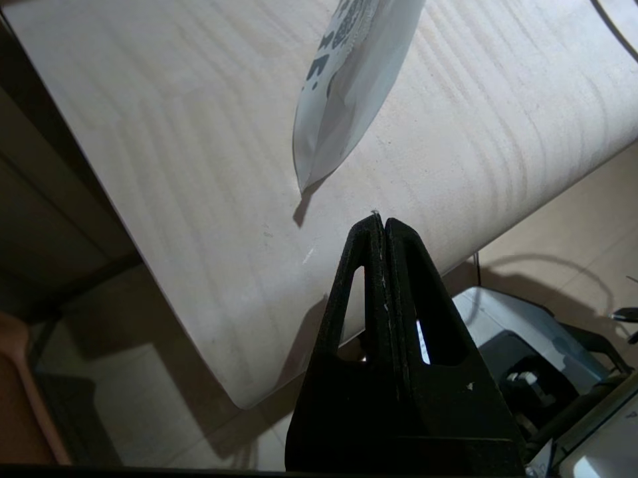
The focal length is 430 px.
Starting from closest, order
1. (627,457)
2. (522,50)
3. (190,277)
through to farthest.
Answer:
(190,277), (522,50), (627,457)

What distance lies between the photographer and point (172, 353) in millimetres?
975

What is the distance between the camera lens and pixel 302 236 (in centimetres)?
18.4

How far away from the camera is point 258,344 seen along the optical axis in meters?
0.172

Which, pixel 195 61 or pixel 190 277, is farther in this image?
pixel 195 61

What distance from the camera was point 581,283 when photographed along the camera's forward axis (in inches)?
40.76

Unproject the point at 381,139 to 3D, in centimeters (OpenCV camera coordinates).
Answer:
(3.0, -4.7, 20.7)

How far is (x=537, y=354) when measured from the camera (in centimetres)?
71.2

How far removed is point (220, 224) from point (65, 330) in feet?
3.144

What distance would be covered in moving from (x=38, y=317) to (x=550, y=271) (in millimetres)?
1178

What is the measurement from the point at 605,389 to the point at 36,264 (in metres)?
0.904

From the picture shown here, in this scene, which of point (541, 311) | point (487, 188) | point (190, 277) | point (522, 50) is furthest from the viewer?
point (541, 311)

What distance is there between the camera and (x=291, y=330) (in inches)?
6.95

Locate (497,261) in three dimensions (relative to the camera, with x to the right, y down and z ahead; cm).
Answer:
(43.6, 5.5, 103.3)

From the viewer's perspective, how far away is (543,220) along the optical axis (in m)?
1.078

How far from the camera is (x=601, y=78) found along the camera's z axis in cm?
24.2

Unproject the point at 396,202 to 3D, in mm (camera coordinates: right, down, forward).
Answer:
(35, -17, 196)

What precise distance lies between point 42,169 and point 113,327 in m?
0.467

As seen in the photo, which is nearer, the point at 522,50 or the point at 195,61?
the point at 195,61

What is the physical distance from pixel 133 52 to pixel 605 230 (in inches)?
47.84

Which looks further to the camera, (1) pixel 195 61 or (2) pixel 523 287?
(2) pixel 523 287

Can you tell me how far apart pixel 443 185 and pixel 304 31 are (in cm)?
10.8

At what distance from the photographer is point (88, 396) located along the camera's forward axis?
933mm
